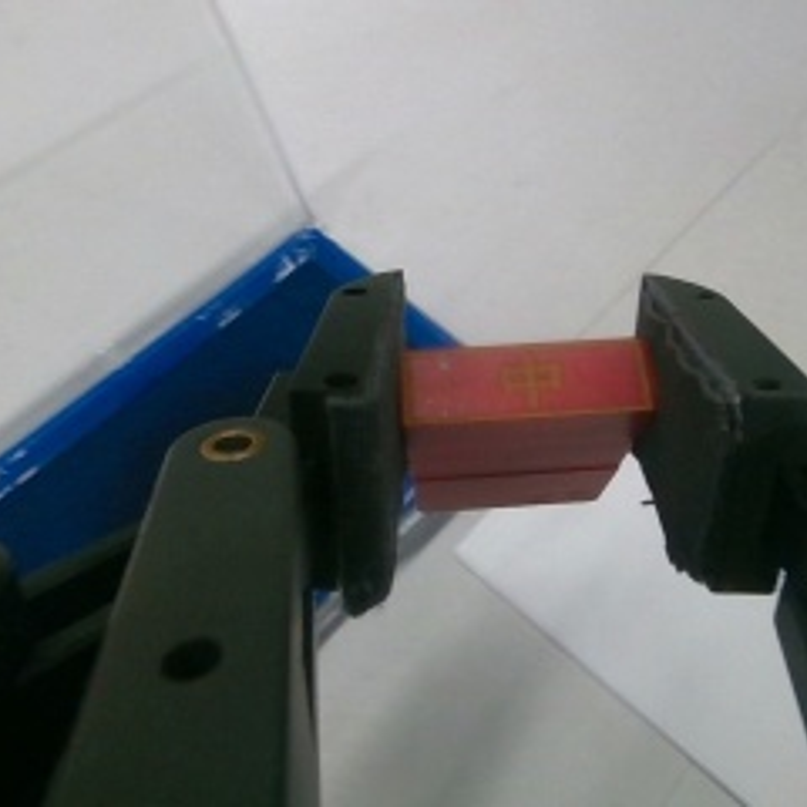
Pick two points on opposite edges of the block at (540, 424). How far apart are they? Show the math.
Actual size ≈ 3.1 cm
Edge pixels: (406, 431), (637, 419)
Apparent size = √((637 - 406)² + (431 - 419)²) = 231 px
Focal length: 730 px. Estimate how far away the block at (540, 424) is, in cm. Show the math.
Distance = focal length × actual size / apparent size = 730 × 3.1 / 231 = 9.8 cm
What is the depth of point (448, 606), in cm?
18.2
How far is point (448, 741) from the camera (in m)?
0.168
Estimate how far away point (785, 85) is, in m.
0.282
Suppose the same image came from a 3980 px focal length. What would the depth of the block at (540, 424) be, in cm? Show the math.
Distance = focal length × actual size / apparent size = 3980 × 3.1 / 231 = 53.4 cm
